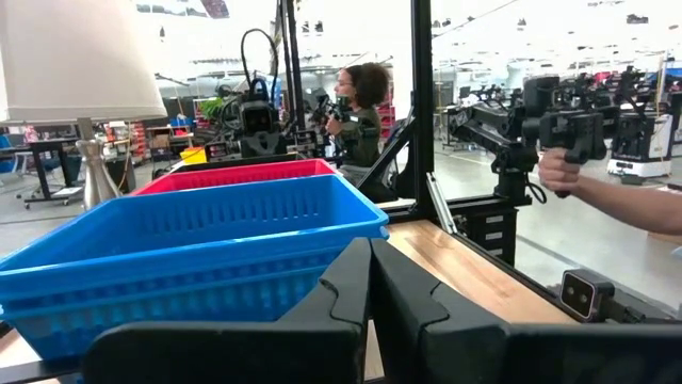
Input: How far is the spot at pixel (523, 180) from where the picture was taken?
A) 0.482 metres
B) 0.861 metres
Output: B
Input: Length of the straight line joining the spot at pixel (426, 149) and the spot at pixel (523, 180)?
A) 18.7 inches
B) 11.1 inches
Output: B
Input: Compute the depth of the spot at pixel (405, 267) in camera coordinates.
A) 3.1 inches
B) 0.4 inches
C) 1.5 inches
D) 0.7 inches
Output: A
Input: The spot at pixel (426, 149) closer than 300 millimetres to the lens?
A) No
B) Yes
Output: A
